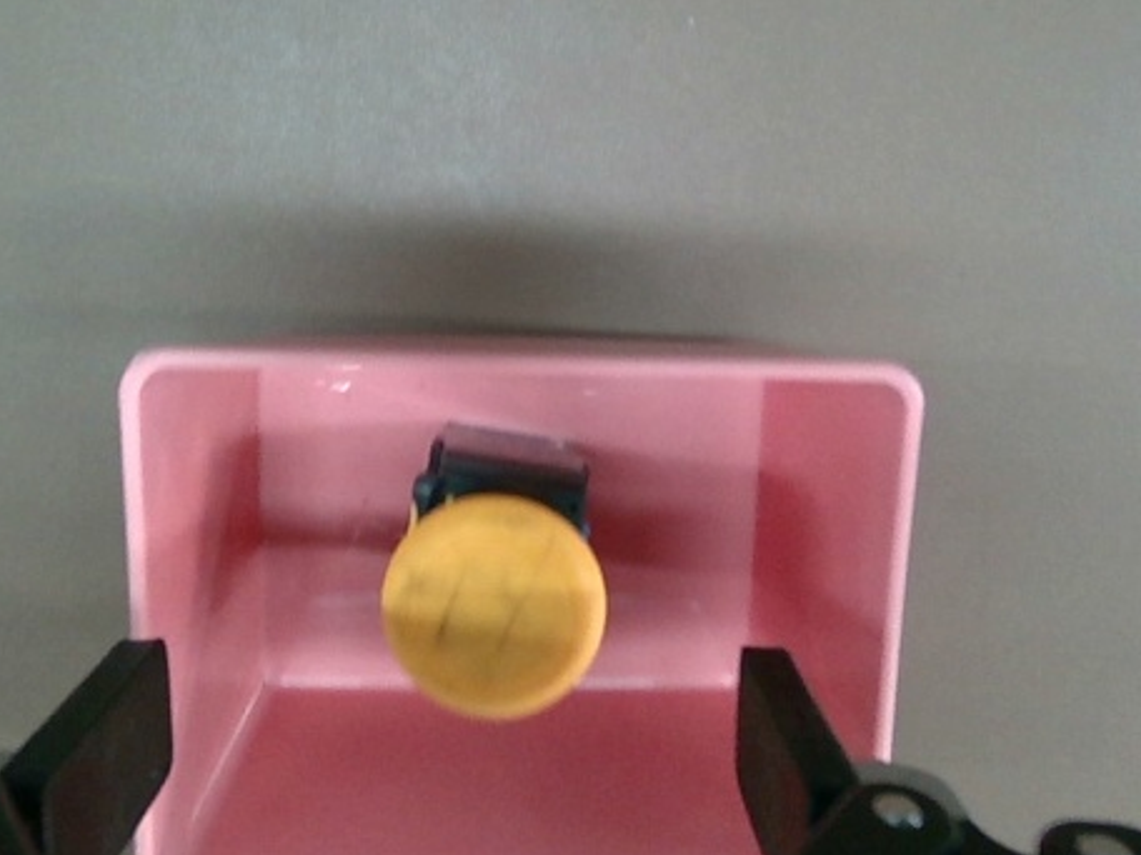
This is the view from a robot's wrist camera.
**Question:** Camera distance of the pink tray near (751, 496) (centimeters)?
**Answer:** Maybe 25.0 cm.

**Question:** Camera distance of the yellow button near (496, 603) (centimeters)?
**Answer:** Maybe 16.3 cm.

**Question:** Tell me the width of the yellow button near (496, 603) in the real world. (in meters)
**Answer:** Around 0.038 m across.

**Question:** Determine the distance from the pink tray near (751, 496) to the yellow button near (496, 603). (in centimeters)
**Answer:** Around 10.7 cm, point to point.

